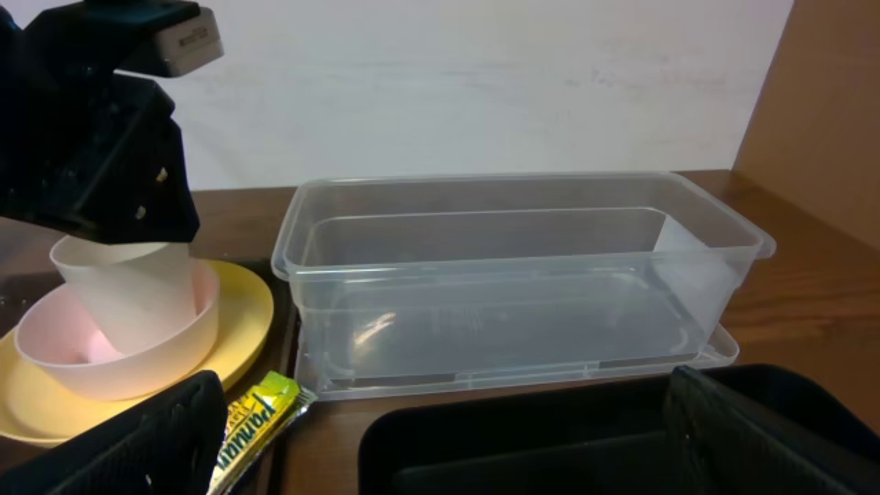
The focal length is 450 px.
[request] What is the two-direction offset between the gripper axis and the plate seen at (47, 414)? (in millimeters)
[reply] 241 millimetres left; 138 millimetres down
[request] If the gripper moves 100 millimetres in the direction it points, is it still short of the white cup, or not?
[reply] yes
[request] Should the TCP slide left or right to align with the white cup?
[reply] left
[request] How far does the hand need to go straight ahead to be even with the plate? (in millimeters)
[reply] 132 millimetres
